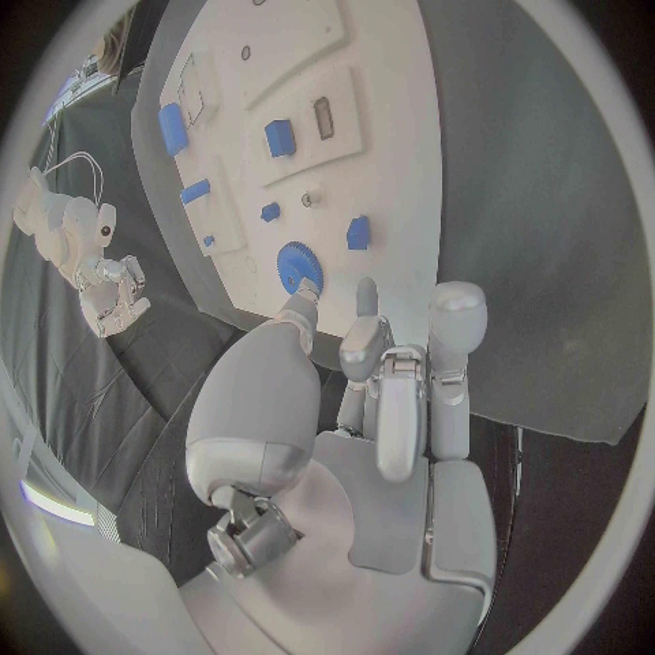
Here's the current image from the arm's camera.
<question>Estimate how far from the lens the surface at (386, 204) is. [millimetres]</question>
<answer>Maybe 123 mm.</answer>
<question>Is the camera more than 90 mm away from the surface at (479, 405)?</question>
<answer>yep</answer>
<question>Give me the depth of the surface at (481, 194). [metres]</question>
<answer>Approximately 0.088 m.</answer>
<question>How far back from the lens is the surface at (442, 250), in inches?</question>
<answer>Somewhere near 4.9 in.</answer>
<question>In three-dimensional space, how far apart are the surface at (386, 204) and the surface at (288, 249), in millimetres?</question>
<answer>Roughly 104 mm in a straight line.</answer>
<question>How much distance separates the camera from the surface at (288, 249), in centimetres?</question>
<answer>The surface at (288, 249) sits about 18.3 cm away.</answer>
